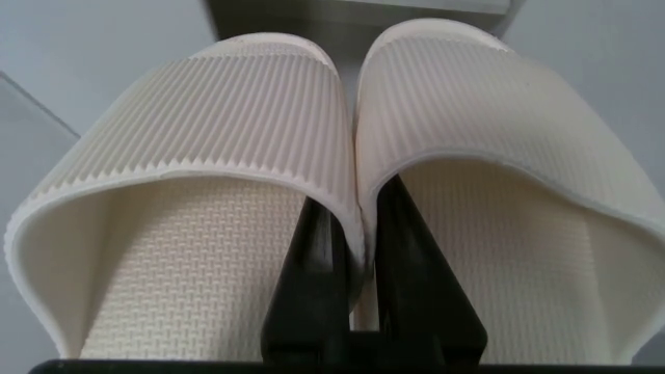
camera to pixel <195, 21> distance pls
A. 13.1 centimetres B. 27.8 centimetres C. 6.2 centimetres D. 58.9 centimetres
B

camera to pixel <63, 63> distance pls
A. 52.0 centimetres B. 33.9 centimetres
B

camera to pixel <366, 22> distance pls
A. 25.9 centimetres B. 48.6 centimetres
A

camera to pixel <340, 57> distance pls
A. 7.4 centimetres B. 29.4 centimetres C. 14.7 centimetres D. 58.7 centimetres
B

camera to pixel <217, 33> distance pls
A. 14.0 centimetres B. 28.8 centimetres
B

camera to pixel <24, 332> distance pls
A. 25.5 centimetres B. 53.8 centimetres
B

